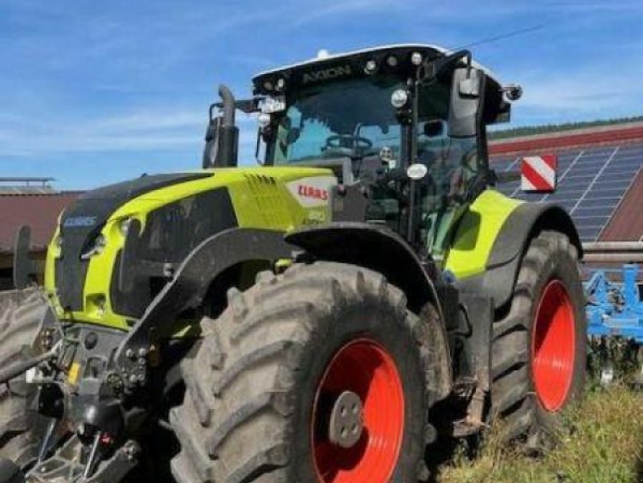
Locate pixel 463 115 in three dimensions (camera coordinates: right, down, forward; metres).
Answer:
(0.79, -0.70, 4.79)

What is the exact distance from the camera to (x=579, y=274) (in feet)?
20.5

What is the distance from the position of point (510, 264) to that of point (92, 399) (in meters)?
2.86

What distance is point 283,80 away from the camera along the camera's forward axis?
562cm

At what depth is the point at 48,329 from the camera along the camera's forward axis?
4.19m

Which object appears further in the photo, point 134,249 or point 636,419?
point 636,419

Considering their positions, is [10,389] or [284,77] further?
[284,77]

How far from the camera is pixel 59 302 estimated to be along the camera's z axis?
4207mm

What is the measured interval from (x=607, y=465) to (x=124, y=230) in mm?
2888

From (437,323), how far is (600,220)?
9.45 meters

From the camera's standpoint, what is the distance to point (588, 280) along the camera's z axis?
9742mm

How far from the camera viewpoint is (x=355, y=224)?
13.6ft

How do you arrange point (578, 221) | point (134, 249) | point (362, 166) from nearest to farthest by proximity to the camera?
point (134, 249)
point (362, 166)
point (578, 221)

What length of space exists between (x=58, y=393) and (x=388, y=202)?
2.14 metres

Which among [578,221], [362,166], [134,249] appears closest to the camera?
[134,249]

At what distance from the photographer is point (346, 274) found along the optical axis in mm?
4027

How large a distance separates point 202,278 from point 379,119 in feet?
5.71

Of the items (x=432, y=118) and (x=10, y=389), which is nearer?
(x=10, y=389)

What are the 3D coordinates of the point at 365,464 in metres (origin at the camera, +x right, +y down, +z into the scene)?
(0.21, 1.08, 4.18)

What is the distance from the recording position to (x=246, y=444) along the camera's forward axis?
339cm

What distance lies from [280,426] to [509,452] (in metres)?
2.29

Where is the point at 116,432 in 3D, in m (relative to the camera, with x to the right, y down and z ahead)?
(-0.89, 0.83, 3.73)

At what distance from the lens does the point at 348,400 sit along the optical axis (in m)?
3.97
